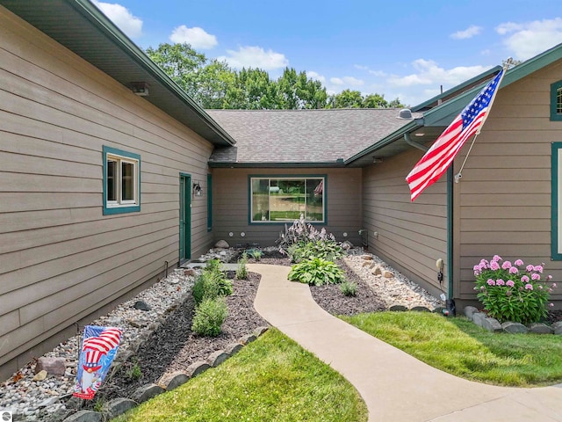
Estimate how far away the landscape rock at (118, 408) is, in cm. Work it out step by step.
Edge pixels: (104, 416), (135, 401)
Actual size ≈ 24.4 cm
Size in pixels = √((135 − 104)² + (416 − 401)²) = 34 px
Focal length ≈ 380 px
Distance from the camera = focal length × actual size ÷ size in pixels = 380 × 24.4 ÷ 34 = 272.7 cm
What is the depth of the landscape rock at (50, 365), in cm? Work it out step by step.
Edge pixels: (36, 364), (66, 368)
Actual size ≈ 26.7 cm
Size in pixels = √((66 − 36)² + (368 − 364)²) = 30 px
Distance from the camera = focal length × actual size ÷ size in pixels = 380 × 26.7 ÷ 30 = 338.2 cm
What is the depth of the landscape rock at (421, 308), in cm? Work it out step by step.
Edge pixels: (410, 309), (431, 310)
Actual size ≈ 29.6 cm
Size in pixels = √((431 − 410)² + (310 − 309)²) = 21 px
Distance from the camera = focal length × actual size ÷ size in pixels = 380 × 29.6 ÷ 21 = 535.6 cm
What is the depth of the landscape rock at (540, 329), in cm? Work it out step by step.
Edge pixels: (528, 328), (552, 328)
Actual size ≈ 27.4 cm
Size in pixels = 552 − 528 = 24 px
Distance from the camera = focal length × actual size ÷ size in pixels = 380 × 27.4 ÷ 24 = 433.8 cm
